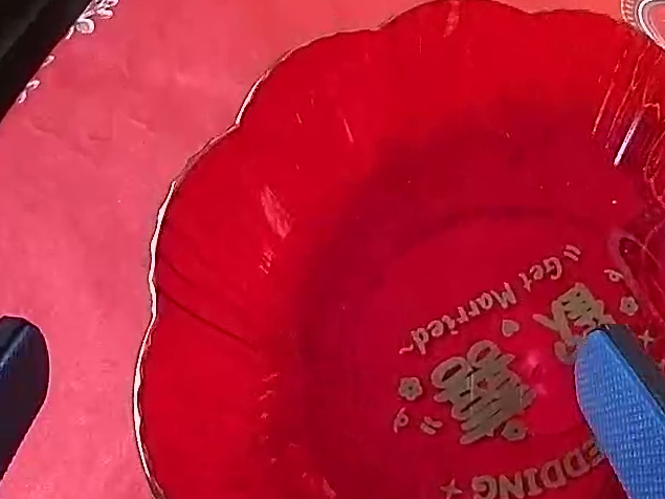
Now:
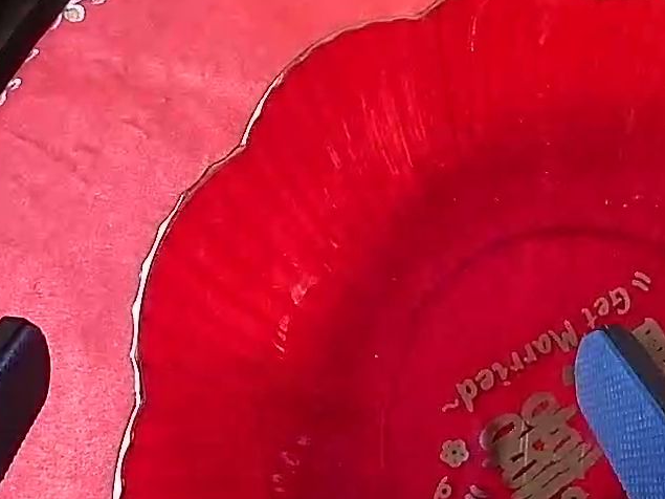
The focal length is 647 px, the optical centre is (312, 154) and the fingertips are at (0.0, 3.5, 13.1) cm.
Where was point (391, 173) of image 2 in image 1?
[355, 159]
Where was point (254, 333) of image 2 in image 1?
[241, 287]
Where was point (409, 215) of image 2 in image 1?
[370, 194]
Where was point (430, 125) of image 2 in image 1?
[389, 120]
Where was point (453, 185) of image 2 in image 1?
[409, 170]
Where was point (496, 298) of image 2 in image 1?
[443, 262]
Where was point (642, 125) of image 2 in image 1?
[575, 123]
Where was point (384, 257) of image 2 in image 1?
[349, 228]
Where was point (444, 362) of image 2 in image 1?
[400, 313]
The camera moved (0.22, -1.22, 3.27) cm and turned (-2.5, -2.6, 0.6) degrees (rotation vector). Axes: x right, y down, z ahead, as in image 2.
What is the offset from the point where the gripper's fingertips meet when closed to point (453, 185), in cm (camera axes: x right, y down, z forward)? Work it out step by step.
Same point in image 1: (409, 170)
Lens distortion: small
Corrected for the turn = (409, 170) rotated by (2.5, 2.6, -0.6) degrees = (439, 141)
Shift in y = 141 - 185 = -44 px
Pixels from centre = 141 - 154 = -13 px
Depth = (focal length · move down - pixels from centre · move ahead) / shift = (647 · (-1.22) - (-13) · 3.27) / (-44) = (-789.34 - (-42.51)) / (-44) = -746.83 / (-44) = 17.0 cm
Right of the camera = (x - centre x) · depth / focal length = (453 - 312) · 17.0 / 647 = 3.7 cm
Down from the camera = (y - centre y) · depth / focal length = (185 - 154) · 17.0 / 647 = 0.8 cm
Offset = (right, down, depth) - fingertips = (3.7, 0.8, 17.0) - (0.0, 3.5, 13.1) = (3.7, -2.7, 3.9) cm
Would the fingertips close on that exact spot? no
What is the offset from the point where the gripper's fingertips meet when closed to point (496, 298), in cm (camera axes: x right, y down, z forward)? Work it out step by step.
Same point in image 1: (443, 262)
Lens distortion: small
Corrected for the turn = (443, 262) rotated by (2.5, 2.6, -0.6) degrees = (474, 233)
Shift in y = 233 - 298 = -65 px
Pixels from centre = 233 - 154 = 79 px
Depth = (focal length · move down - pixels from centre · move ahead) / shift = (647 · (-1.22) - 79 · 3.27) / (-65) = (-789.34 - 258.33) / (-65) = -1047.67 / (-65) = 16.1 cm
Right of the camera ≈ 4.8 cm
Down from the camera ≈ 3.8 cm
Offset = (right, down, depth) - fingertips = (4.8, 3.8, 16.1) - (0.0, 3.5, 13.1) = (4.8, 0.3, 3.0) cm
Would the fingertips close on that exact spot? no
